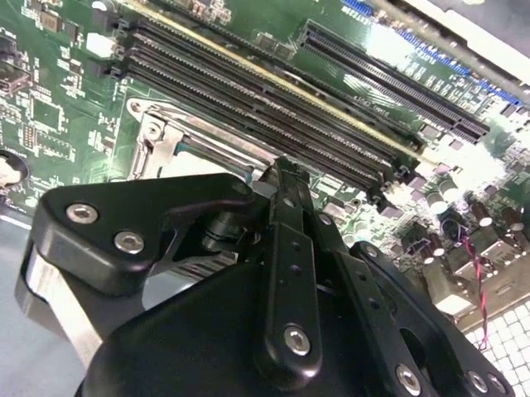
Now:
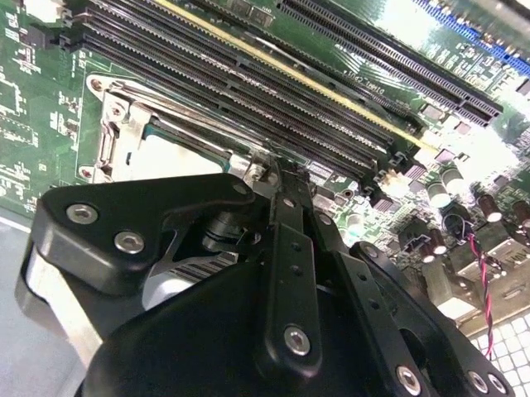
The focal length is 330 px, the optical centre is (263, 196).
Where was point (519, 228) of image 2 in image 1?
[508, 232]
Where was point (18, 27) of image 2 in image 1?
[69, 58]
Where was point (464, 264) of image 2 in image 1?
[460, 264]
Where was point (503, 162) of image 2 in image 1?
[492, 174]
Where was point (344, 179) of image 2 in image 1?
[353, 189]
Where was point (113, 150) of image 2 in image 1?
[145, 165]
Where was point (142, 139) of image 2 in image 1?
[174, 155]
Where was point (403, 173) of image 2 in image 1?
[406, 184]
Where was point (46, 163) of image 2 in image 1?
[80, 176]
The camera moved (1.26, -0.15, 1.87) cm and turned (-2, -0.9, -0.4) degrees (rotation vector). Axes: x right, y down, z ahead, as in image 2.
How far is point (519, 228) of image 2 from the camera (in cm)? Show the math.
In image 1: (508, 232)
Lens distortion: small
Without the rotation = (508, 232) rotated by (2, 0.9, 0.4) degrees = (515, 222)
Shift in y = 222 - 228 = -6 px, too small to triangulate
Depth ~ 15.2 cm
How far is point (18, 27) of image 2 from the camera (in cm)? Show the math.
In image 1: (69, 58)
Lens distortion: small
Without the rotation = (69, 58) rotated by (2, 0.9, 0.4) degrees = (74, 44)
Shift in x = 74 - 18 = 56 px
Pixels from centre = 74 - 263 = -189 px
Depth = (focal length * move right - pixels from centre * move ahead) / shift = (330 * 1.26 - (-189) * 1.87) / 56 = (415.8 - (-353.43)) / 56 = 769.23 / 56 = 13.7 cm
